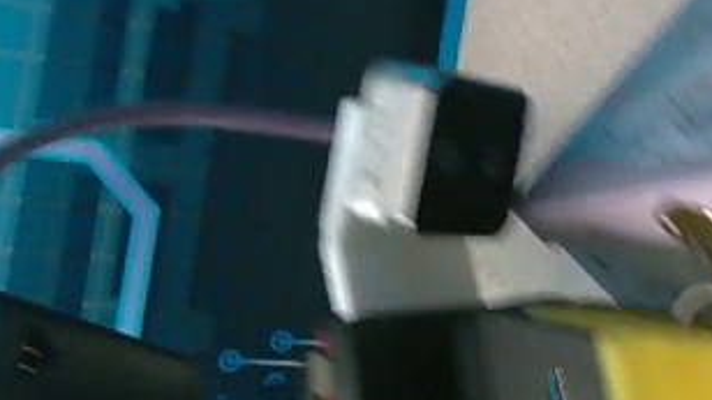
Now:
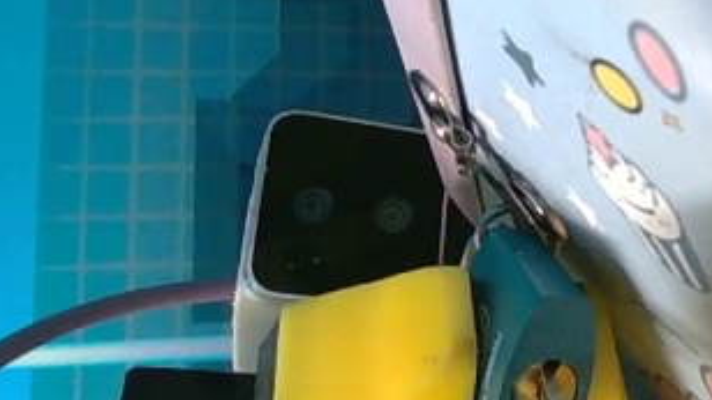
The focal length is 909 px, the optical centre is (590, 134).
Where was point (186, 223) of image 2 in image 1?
[41, 15]
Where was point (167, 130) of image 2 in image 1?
out of view
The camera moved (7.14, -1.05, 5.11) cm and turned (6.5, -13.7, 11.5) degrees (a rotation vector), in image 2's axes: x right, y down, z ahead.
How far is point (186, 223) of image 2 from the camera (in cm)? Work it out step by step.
In image 1: (41, 15)
Lens distortion: small
With the camera's turn undone = (41, 15) rotated by (-6.5, 13.7, -11.5) degrees = (303, 205)
Shift in x = 303 - 186 = 117 px
Pixels from centre = 303 - 590 = -287 px
Depth = (focal length * move right - pixels from centre * move ahead) / shift = (909 * 7.14 - (-287) * 5.11) / 117 = (6490.26 - (-1466.57)) / 117 = 7956.83 / 117 = 68.0 cm
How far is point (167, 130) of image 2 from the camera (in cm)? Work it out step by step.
In image 1: out of view, so can't triangulate
Estimated depth ~ 69.8 cm
